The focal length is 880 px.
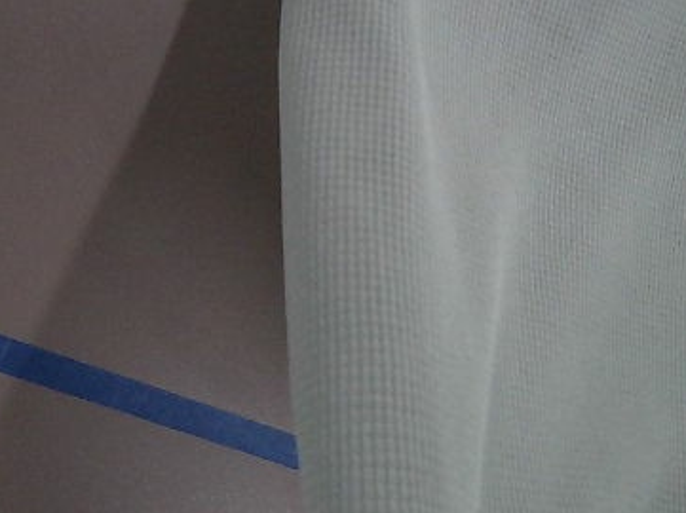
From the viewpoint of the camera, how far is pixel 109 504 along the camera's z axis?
252 millimetres

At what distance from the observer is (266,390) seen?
0.263 metres

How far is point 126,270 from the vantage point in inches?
9.92

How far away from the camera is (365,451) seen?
14.8 cm

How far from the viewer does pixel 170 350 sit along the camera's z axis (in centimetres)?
25.5

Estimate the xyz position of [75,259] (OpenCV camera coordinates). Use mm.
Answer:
(-75, 1, 248)

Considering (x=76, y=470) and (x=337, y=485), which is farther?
(x=76, y=470)

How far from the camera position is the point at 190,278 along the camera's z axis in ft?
0.841

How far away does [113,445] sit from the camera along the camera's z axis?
0.250 meters

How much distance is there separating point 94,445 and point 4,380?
3.0 centimetres

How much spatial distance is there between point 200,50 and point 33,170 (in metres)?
0.057

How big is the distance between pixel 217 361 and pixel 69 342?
42 millimetres

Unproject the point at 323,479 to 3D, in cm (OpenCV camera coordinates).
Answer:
(-0.3, 3.7, 14.8)

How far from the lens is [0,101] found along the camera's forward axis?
23.9 centimetres

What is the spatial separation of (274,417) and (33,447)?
0.068 m

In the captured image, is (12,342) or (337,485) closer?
(337,485)

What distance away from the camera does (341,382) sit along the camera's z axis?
0.156 metres

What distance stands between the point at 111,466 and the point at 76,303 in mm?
47

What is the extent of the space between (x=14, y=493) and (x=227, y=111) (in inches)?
4.77

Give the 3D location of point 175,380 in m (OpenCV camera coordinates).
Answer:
(-0.048, 0.036, 0.255)
